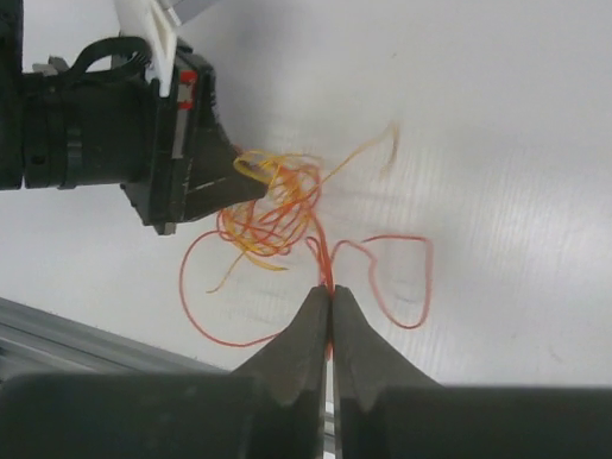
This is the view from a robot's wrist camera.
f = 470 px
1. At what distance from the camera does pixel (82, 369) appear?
42.4 centimeters
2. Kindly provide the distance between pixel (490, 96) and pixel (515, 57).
2.8 centimeters
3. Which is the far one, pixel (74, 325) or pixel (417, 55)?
Pixel (74, 325)
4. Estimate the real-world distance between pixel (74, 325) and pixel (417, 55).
36.7 centimeters
